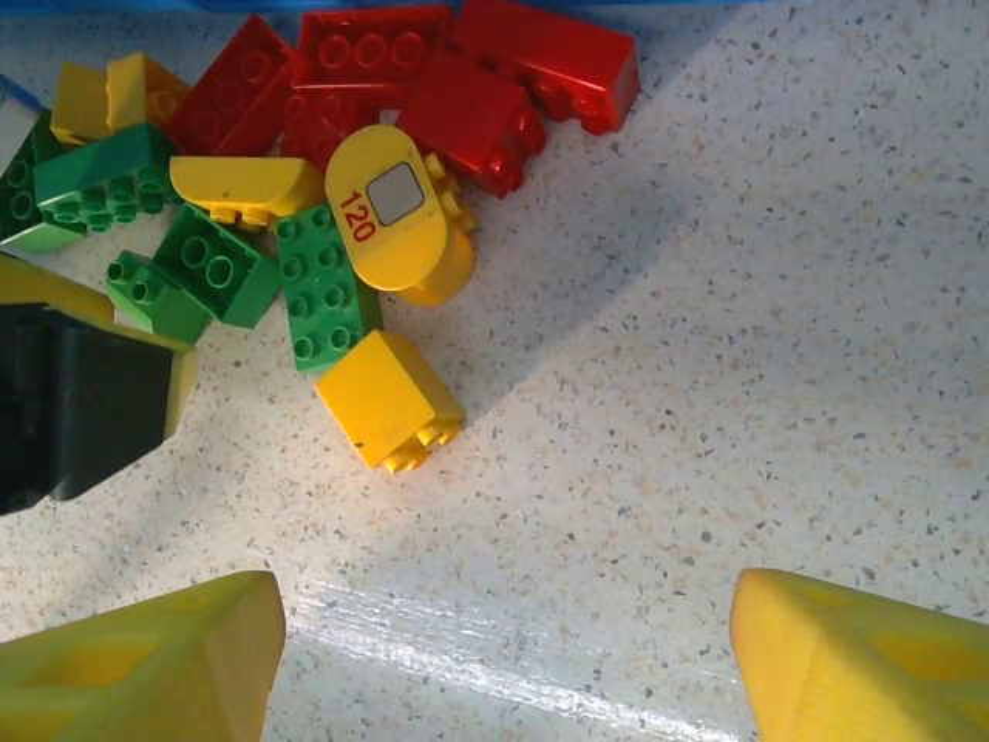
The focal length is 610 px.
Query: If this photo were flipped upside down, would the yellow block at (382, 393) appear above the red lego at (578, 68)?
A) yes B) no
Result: A
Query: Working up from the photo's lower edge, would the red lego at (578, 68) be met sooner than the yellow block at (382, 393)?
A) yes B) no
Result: B
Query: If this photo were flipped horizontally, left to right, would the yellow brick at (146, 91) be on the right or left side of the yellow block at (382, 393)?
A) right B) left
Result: A
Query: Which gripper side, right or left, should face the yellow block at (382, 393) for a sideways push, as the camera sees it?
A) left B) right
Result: A
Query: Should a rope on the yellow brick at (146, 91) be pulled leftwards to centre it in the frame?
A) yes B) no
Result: B
